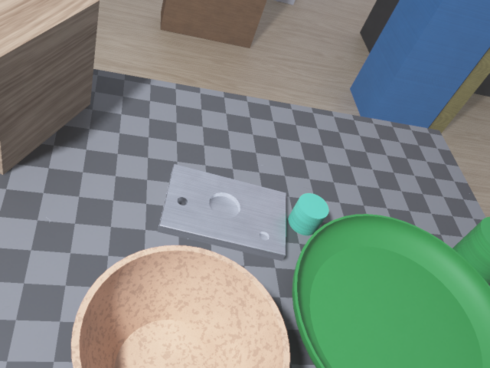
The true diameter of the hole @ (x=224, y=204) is 0.030 m.
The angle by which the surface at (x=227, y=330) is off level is 60°.
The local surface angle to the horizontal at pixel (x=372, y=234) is 34°.
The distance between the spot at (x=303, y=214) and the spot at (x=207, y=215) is 0.090 m.
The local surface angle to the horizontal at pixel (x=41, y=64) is 90°.
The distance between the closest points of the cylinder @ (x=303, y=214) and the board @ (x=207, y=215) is 0.006 m.
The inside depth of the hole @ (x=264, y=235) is 0.004 m.
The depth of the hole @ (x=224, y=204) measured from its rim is 0.005 m.
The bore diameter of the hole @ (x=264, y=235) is 0.009 m.
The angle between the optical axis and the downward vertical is 45°.
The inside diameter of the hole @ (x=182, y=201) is 0.010 m.
